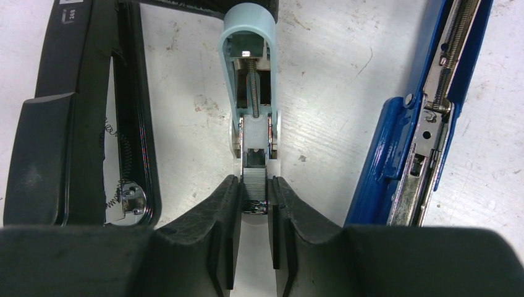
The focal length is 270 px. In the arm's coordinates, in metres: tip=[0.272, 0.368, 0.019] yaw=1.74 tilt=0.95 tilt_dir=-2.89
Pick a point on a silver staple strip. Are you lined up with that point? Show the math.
Silver staple strip: at (253, 176)
Spot straight below the gripper: (254, 181)
Offset right in the picture: about 0.001 m
Offset up in the picture: about 0.003 m
Picture right, in the arm's axes = (cos(yaw), sin(yaw)) = (cos(1.74), sin(1.74)) = (-0.168, 0.986)
Picture up, in the arm's axes = (-sin(yaw), cos(yaw)) = (-0.986, -0.168)
Move = offset right * picture right + offset up * picture up = 0.001 * (-0.168, 0.986) + 0.003 * (-0.986, -0.168) = (-0.003, 0.000) m
Target = tip + move = (0.272, 0.368) + (-0.003, 0.000) = (0.269, 0.368) m
Length of the move = sqrt((-0.003)^2 + 0.000^2) = 0.003 m
Lined up (within 0.02 m)? 0.003 < 0.02, so yes
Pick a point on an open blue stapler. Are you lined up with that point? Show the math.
Open blue stapler: at (427, 124)
Spot straight below the gripper: (254, 181)
Offset right in the picture: about 0.087 m
Offset up in the picture: about 0.029 m
Picture right, in the arm's axes = (cos(yaw), sin(yaw)) = (cos(1.74), sin(1.74)) = (-0.168, 0.986)
Picture up, in the arm's axes = (-sin(yaw), cos(yaw)) = (-0.986, -0.168)
Move = offset right * picture right + offset up * picture up = 0.087 * (-0.168, 0.986) + 0.029 * (-0.986, -0.168) = (-0.043, 0.081) m
Target = tip + move = (0.272, 0.368) + (-0.043, 0.081) = (0.229, 0.449) m
Length of the move = sqrt((-0.043)^2 + 0.081^2) = 0.092 m
Lined up (within 0.02 m)? 0.092 >= 0.02, so no
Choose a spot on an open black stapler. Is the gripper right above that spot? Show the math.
Open black stapler: at (62, 124)
Spot straight below the gripper: (254, 181)
Offset right in the picture: about -0.075 m
Offset up in the picture: about 0.025 m
Picture right, in the arm's axes = (cos(yaw), sin(yaw)) = (cos(1.74), sin(1.74)) = (-0.168, 0.986)
Picture up, in the arm's axes = (-sin(yaw), cos(yaw)) = (-0.986, -0.168)
Move = offset right * picture right + offset up * picture up = -0.075 * (-0.168, 0.986) + 0.025 * (-0.986, -0.168) = (-0.012, -0.078) m
Target = tip + move = (0.272, 0.368) + (-0.012, -0.078) = (0.260, 0.290) m
Length of the move = sqrt((-0.012)^2 + (-0.078)^2) = 0.079 m
Lined up (within 0.02 m)? 0.079 >= 0.02, so no
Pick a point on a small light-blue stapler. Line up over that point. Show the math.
Small light-blue stapler: at (248, 37)
Spot straight below the gripper: (254, 181)
Offset right in the picture: about 0.004 m
Offset up in the picture: about 0.058 m
Picture right, in the arm's axes = (cos(yaw), sin(yaw)) = (cos(1.74), sin(1.74)) = (-0.168, 0.986)
Picture up, in the arm's axes = (-sin(yaw), cos(yaw)) = (-0.986, -0.168)
Move = offset right * picture right + offset up * picture up = 0.004 * (-0.168, 0.986) + 0.058 * (-0.986, -0.168) = (-0.058, -0.006) m
Target = tip + move = (0.272, 0.368) + (-0.058, -0.006) = (0.214, 0.362) m
Length of the move = sqrt((-0.058)^2 + (-0.006)^2) = 0.058 m
Lined up already (within 0.02 m)? 0.058 >= 0.02, so no
